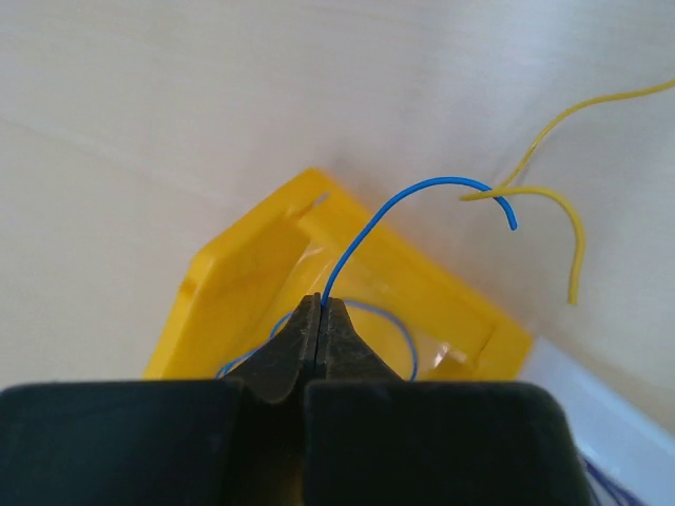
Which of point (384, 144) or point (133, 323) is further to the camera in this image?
point (133, 323)

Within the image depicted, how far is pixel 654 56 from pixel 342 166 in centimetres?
13.8

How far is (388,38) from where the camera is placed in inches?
7.73

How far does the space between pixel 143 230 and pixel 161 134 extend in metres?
0.066

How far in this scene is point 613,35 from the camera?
16.3cm

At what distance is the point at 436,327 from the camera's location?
168 mm

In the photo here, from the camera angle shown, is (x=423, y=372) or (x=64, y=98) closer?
(x=423, y=372)

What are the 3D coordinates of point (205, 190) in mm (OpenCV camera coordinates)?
(-84, -42, 254)

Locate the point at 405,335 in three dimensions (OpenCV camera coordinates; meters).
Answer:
(0.034, 0.041, 0.218)

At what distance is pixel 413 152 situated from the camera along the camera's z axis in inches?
7.93

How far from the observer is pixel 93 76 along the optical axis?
273 mm

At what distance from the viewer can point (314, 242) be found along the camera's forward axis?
0.221 m

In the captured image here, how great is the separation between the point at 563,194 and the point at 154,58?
0.799ft

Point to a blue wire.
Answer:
(421,186)

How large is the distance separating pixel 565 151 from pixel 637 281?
0.209 feet

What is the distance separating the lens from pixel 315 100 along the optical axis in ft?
0.709

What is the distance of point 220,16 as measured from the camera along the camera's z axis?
0.751 ft

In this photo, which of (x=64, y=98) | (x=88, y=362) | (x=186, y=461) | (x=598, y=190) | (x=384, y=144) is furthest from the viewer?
(x=88, y=362)
